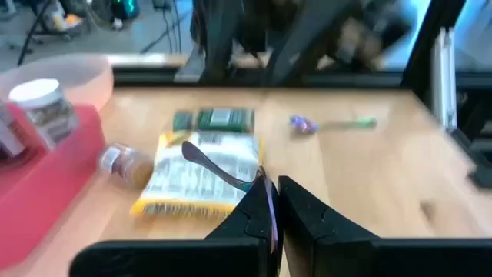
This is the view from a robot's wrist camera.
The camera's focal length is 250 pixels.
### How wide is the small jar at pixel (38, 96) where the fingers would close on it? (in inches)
approx. 1.7 in

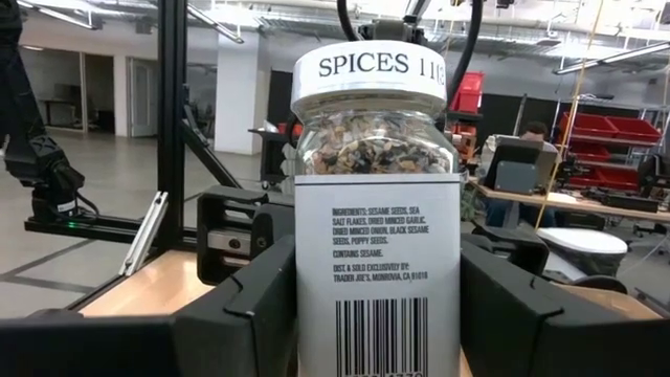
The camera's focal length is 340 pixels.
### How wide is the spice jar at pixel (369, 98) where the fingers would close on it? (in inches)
approx. 1.6 in

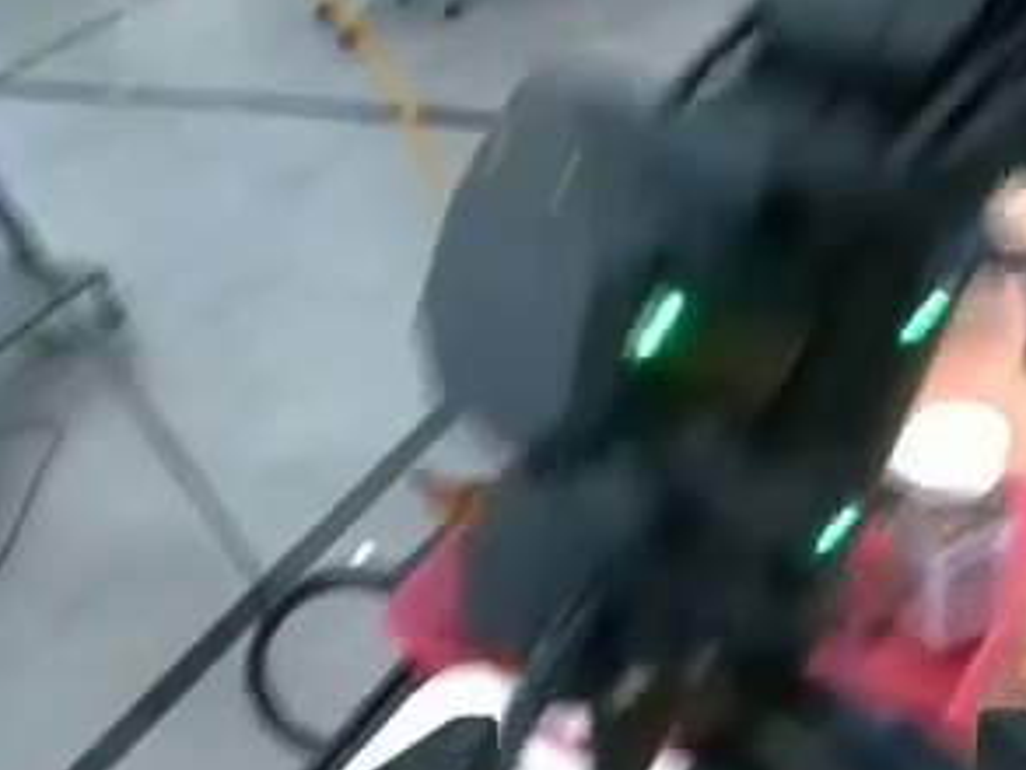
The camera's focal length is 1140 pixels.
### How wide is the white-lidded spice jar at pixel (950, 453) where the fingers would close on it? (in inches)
approx. 1.8 in

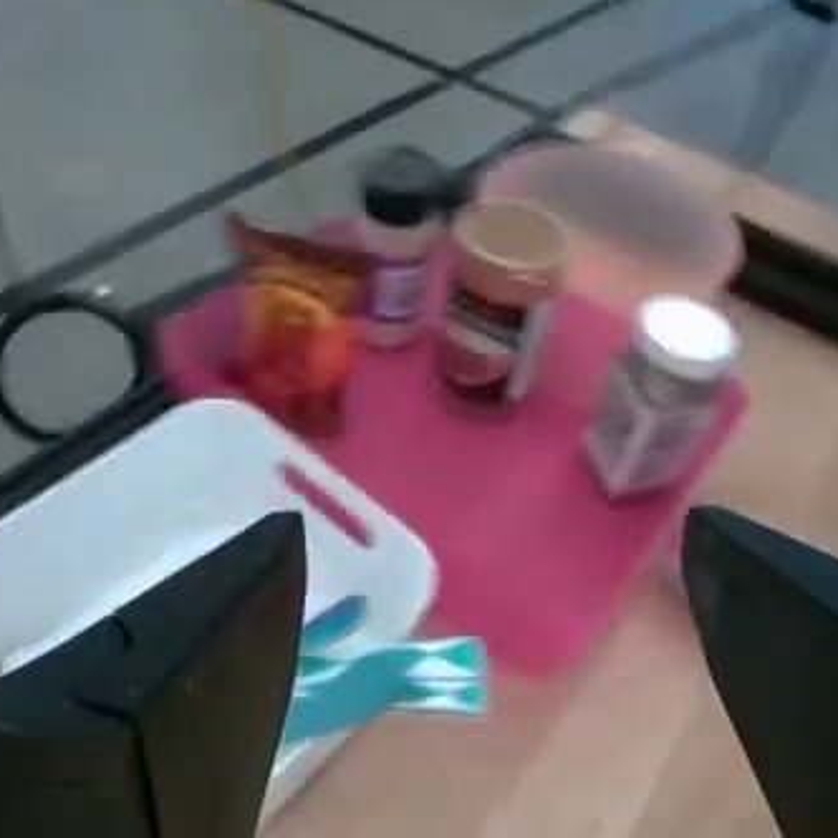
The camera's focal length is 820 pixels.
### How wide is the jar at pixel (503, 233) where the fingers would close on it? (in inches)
approx. 2.0 in

